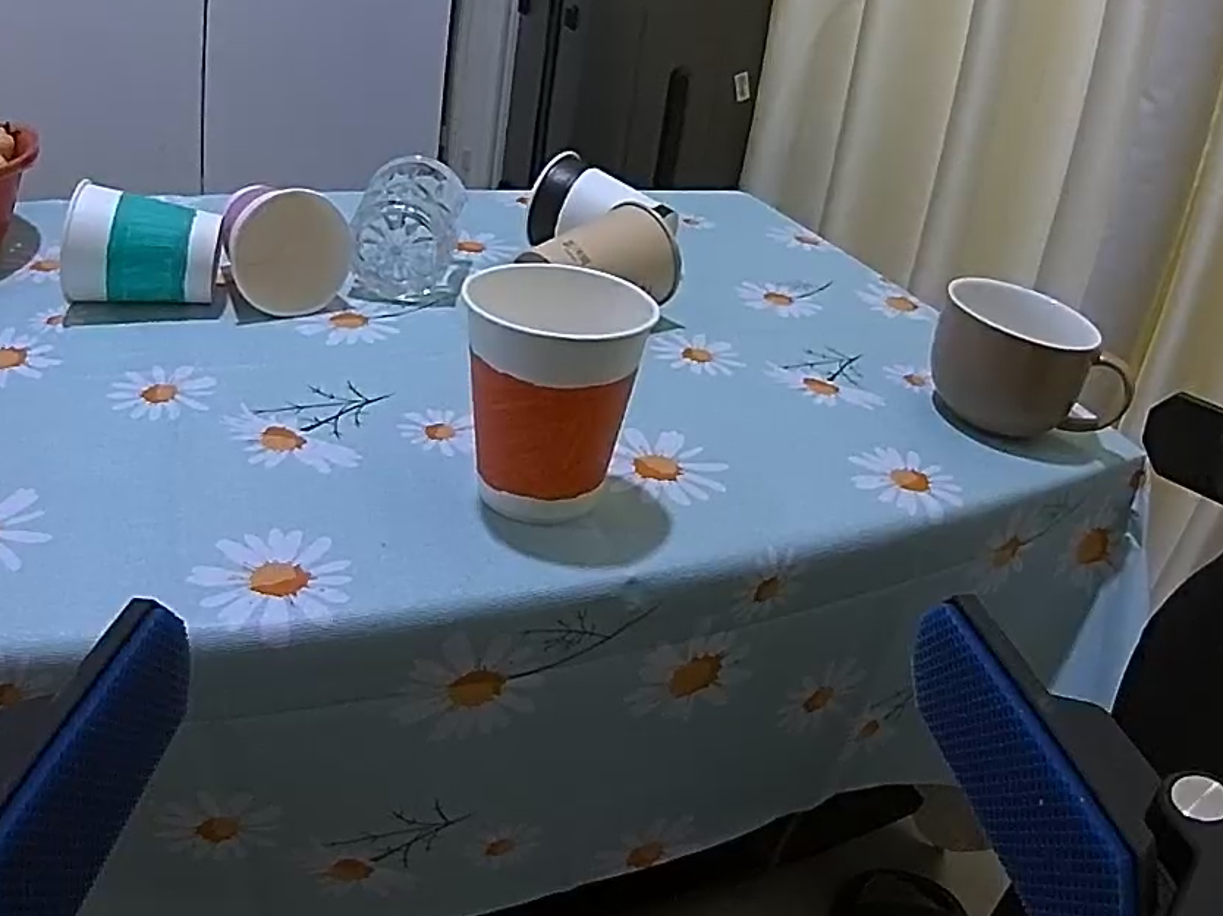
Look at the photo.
<question>Which direction, as seen by the camera, would carry the teal-banded cup seen at (125,245) away from the brown cup seen at (629,245) rather than toward it: right or left?</question>
<answer>left</answer>
<question>If I want a cropped picture showing the orange-and-white paper cup seen at (549,443) without the teal-banded cup seen at (125,245), should I cut from the right or left side?</question>
<answer>left</answer>
<question>Would the brown cup seen at (629,245) need a longer hook than the orange-and-white paper cup seen at (549,443) to pull it in to the camera?</question>
<answer>yes</answer>
<question>Subtracting the camera distance of the orange-and-white paper cup seen at (549,443) from that of the brown cup seen at (629,245), is the result positive or negative?</question>
<answer>positive</answer>
